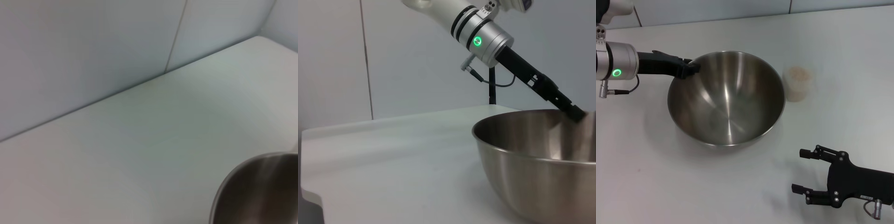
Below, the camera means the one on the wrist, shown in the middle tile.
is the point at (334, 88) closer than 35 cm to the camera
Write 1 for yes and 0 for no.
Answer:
0
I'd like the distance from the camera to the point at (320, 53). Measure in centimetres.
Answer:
Roughly 76.2 cm from the viewpoint.
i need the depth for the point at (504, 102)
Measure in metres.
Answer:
Its depth is about 0.975 m.
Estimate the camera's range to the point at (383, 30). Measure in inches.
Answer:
That's 32.1 in.
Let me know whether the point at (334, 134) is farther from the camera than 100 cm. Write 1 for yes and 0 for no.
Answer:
0
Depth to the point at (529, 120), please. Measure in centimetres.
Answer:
42.7 cm.
